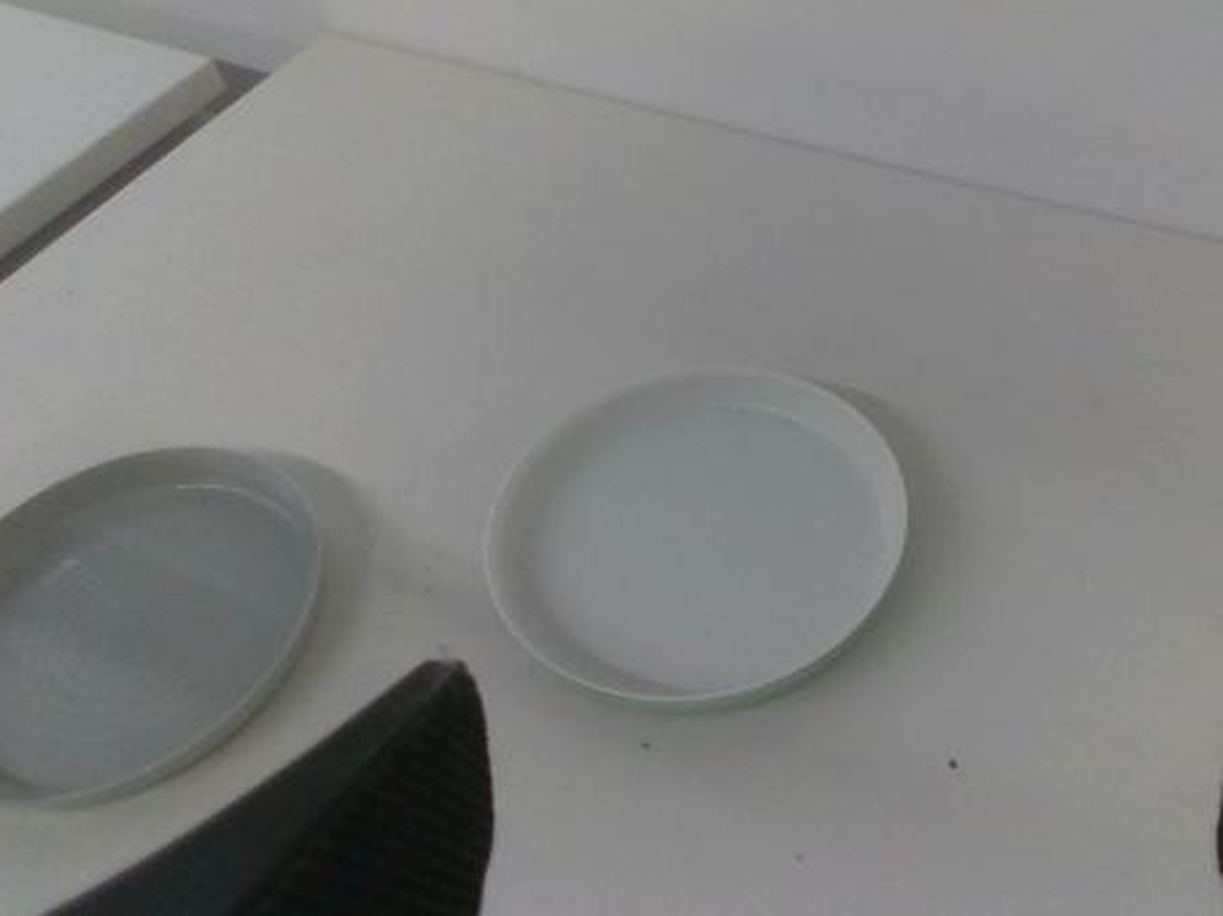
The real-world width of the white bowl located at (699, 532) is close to 0.186m.
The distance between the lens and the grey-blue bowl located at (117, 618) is 0.550m.
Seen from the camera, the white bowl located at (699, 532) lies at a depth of 0.557m.
